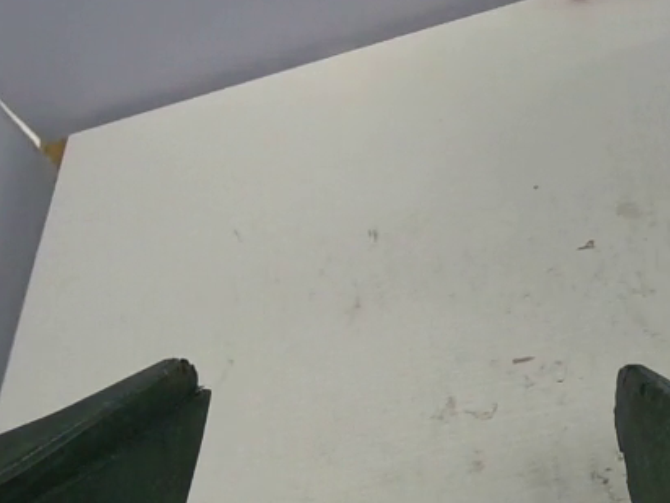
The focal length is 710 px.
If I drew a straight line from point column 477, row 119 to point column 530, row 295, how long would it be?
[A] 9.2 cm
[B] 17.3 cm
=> [B]
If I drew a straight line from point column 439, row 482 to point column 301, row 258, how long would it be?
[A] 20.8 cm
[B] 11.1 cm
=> [A]
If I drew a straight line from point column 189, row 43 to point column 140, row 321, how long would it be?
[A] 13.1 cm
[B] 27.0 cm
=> [B]
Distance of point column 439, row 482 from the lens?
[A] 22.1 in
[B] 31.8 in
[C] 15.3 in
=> [C]
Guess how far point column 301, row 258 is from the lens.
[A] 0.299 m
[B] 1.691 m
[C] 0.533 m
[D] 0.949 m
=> [C]
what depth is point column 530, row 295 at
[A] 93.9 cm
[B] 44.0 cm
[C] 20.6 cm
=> [B]
